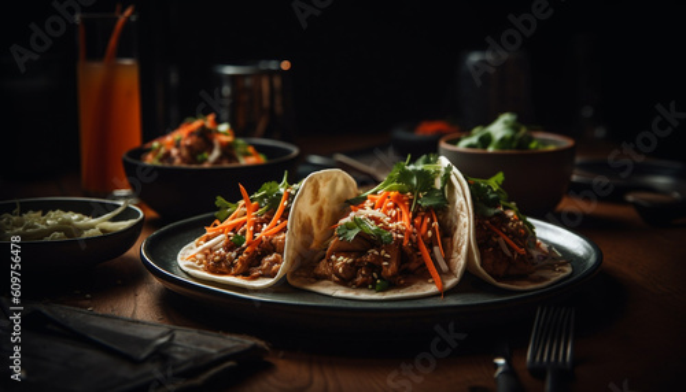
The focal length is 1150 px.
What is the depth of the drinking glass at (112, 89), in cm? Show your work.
Opposite edges: (105, 14), (112, 192)
Physical span ≈ 18.0 cm
Span in the image = √((112 - 105)² + (192 - 14)²) = 178 px
Depth = focal length · physical span / span in the image = 1150 · 18.0 / 178 = 116.3 cm
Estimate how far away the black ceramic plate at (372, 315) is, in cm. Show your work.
Opposite edges: (140, 257), (601, 266)
Physical span ≈ 32.4 cm
Span in the image = √((601 - 140)² + (266 - 257)²) = 461 px
Depth = focal length · physical span / span in the image = 1150 · 32.4 / 461 = 80.8 cm
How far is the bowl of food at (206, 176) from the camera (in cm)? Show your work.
Opposite edges: (146, 205), (292, 144)
Physical span ≈ 14.7 cm
Span in the image = √((292 - 146)² + (205 - 144)²) = 158 px
Depth = focal length · physical span / span in the image = 1150 · 14.7 / 158 = 107.0 cm
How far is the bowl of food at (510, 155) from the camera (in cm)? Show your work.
Opposite edges: (444, 136), (555, 208)
Physical span ≈ 12.1 cm
Span in the image = √((555 - 444)² + (208 - 136)²) = 132 px
Depth = focal length · physical span / span in the image = 1150 · 12.1 / 132 = 105.4 cm
